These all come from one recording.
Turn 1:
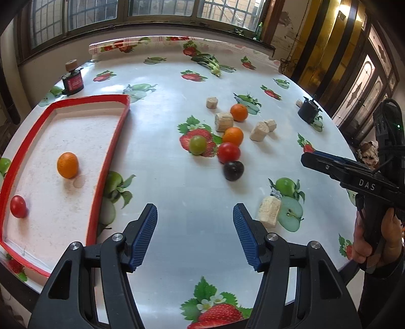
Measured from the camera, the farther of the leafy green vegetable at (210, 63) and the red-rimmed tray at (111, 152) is the leafy green vegetable.
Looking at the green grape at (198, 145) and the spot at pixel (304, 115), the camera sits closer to the green grape at (198, 145).
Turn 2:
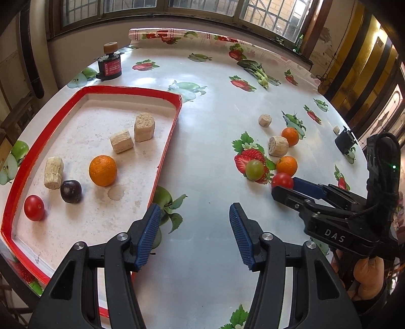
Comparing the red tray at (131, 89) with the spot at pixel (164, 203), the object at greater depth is the red tray at (131, 89).
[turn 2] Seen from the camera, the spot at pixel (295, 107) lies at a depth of 14.5 inches.
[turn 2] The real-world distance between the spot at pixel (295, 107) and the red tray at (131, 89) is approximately 17.0 inches.
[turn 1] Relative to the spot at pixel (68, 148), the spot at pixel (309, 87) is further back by 32.0 inches.
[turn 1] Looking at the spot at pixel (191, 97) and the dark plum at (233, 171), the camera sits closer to the dark plum at (233, 171).
